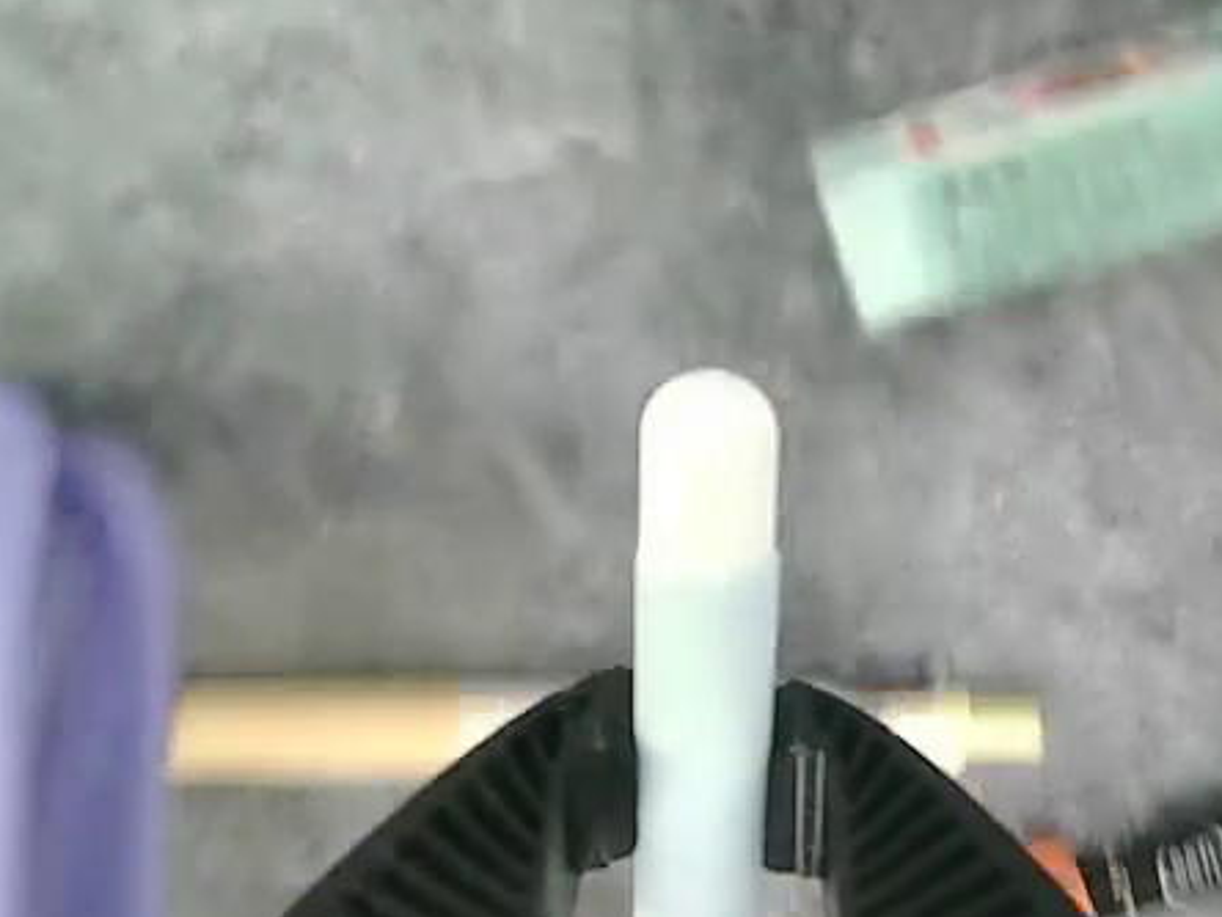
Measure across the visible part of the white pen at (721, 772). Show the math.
Physical span ≈ 1.2 cm
Edges: (640, 771), (767, 774)
Apparent span = √((767 − 640)² + (774 − 771)²) = 127 px
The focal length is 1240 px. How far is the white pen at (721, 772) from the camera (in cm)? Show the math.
Depth = focal length × physical span / apparent span = 1240 × 1.2 / 127 = 11.7 cm
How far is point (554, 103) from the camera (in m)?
0.133
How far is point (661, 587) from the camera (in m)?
0.112
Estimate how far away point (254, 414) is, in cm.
15.1
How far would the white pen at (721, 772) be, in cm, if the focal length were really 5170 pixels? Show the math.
Depth = focal length × physical span / apparent span = 5170 × 1.2 / 127 = 48.9 cm
